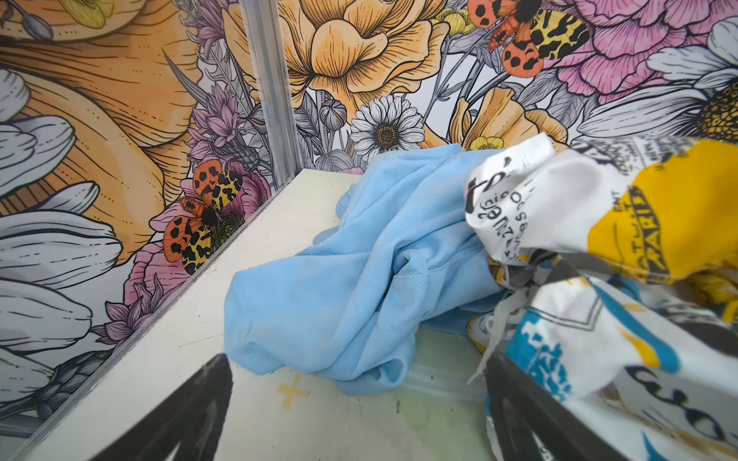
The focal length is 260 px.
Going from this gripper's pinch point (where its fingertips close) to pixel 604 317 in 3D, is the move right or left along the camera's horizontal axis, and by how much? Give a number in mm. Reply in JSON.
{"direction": "right", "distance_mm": 86}

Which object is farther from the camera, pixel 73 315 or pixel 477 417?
pixel 73 315

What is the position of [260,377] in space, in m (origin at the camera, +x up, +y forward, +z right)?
(-0.116, 0.208, -0.081)

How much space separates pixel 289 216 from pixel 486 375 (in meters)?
0.325

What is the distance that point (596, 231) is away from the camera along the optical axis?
11.7 centimetres

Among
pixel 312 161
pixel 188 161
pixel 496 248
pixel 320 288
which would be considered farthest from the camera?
pixel 312 161

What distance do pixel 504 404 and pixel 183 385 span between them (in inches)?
3.96

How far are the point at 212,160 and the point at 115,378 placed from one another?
0.252m

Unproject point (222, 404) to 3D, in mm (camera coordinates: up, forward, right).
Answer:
(-58, 89, -48)

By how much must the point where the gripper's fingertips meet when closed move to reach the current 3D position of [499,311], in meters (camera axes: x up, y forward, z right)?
(0.002, 0.057, 0.082)

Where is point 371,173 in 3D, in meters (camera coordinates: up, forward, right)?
(0.050, 0.283, 0.011)

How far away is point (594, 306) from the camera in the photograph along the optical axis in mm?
94

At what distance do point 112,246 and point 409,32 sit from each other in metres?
0.435

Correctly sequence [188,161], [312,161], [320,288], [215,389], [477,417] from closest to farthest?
[215,389] < [477,417] < [320,288] < [188,161] < [312,161]

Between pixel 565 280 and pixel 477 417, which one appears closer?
pixel 565 280

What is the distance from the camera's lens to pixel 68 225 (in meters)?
0.224

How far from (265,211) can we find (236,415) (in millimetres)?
255

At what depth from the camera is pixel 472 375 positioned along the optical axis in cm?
20.2

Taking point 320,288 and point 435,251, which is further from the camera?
point 320,288

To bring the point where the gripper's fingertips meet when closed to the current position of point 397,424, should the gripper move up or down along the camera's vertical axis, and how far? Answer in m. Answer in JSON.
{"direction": "down", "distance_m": 0.081}

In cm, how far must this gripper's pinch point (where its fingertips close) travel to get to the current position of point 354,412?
12.2

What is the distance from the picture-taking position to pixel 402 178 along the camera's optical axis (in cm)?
26.1

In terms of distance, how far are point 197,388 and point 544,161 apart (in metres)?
0.174

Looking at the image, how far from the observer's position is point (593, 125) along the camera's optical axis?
0.362 meters

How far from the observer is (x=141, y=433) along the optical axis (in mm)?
61

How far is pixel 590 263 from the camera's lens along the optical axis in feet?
0.395

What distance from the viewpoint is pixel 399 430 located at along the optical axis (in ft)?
0.585
